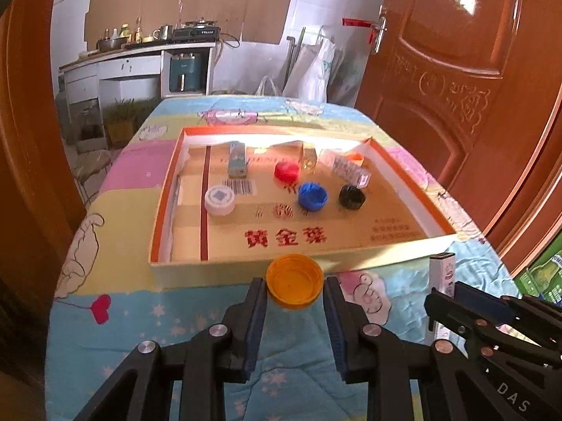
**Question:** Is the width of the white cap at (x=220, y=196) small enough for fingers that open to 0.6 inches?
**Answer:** no

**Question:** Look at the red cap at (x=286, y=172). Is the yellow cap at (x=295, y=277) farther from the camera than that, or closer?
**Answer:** closer

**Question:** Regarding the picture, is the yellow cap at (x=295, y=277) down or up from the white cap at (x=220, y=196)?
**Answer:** down

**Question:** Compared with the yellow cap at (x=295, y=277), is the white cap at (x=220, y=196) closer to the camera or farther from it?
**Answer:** farther

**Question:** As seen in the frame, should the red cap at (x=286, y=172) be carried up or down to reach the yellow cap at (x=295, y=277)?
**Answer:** down

